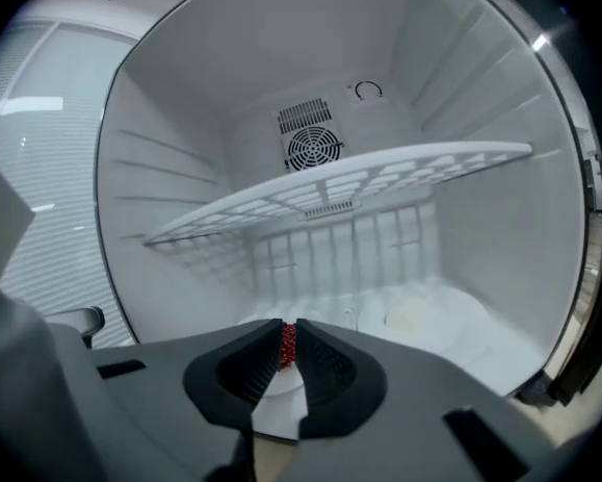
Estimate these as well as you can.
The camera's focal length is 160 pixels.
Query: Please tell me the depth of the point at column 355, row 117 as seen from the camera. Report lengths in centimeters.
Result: That's 21.4 centimeters.
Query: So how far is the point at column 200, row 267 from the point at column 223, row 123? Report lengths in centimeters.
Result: I'd say 27.7 centimeters.
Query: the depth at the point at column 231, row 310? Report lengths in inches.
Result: Approximately 8.9 inches.
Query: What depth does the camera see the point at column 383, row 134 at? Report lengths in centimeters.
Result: It's roughly 21.0 centimeters from the lens.
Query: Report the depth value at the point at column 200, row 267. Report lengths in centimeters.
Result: Maybe 18.9 centimeters.
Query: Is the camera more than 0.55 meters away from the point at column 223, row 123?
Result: No.
